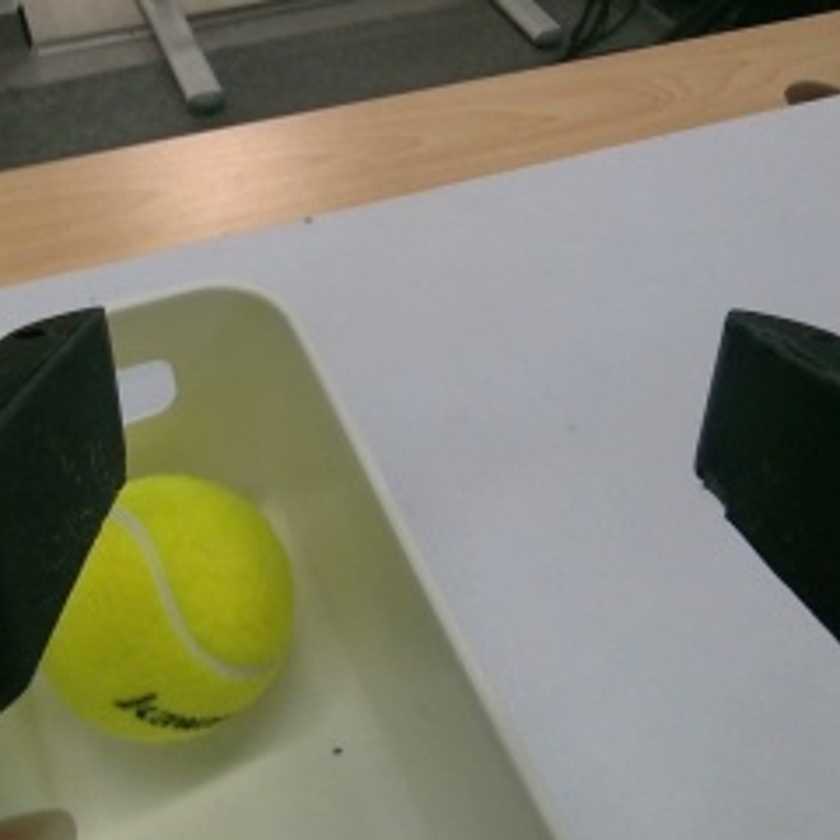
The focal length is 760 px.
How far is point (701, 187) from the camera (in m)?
0.377
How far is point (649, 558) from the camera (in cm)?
25.9
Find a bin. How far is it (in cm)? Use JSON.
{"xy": [393, 593], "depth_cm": 16.6}
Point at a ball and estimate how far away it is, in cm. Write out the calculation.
Location: (194, 614)
Endpoints: (122, 737), (241, 499)
Span in pixels = √((241 − 122)² + (737 − 499)²) = 266 px
True span ≈ 6.6 cm
Depth = focal length × true span ÷ span in pixels = 760 × 6.6 ÷ 266 = 18.9 cm
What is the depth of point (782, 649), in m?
0.244
